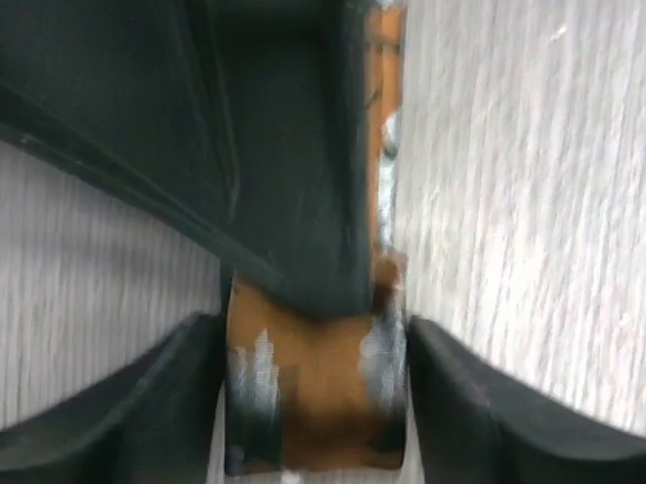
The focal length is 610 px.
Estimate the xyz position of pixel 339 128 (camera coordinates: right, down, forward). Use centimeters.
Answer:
(0.3, -1.8, 9.4)

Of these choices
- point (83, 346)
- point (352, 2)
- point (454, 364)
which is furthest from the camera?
point (83, 346)

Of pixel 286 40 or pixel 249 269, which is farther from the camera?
pixel 249 269

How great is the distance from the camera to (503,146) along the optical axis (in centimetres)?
15.3

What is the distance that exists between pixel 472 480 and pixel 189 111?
0.07 meters

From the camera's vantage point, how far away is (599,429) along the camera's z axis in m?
0.08

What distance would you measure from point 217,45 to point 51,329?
9.8 cm

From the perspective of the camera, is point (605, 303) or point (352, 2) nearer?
point (352, 2)

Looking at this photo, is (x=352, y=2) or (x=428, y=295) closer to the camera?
(x=352, y=2)

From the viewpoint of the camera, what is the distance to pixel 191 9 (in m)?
0.08

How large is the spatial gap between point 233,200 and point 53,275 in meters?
0.07

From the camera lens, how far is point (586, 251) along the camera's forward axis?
0.15m

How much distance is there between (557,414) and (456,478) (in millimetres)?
21

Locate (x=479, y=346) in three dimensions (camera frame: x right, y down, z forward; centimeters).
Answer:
(4.0, 2.7, 15.4)

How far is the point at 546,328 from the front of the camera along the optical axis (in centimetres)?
15.5

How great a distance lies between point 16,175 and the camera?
149 millimetres

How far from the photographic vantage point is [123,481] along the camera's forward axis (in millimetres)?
74

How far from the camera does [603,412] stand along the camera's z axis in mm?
156

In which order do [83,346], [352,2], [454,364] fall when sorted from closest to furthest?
[352,2] → [454,364] → [83,346]

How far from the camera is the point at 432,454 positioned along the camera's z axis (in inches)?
4.47

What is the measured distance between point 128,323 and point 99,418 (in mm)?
71

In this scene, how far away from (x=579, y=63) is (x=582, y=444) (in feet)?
0.37

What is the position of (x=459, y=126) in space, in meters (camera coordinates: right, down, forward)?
(0.034, -0.029, 0.152)
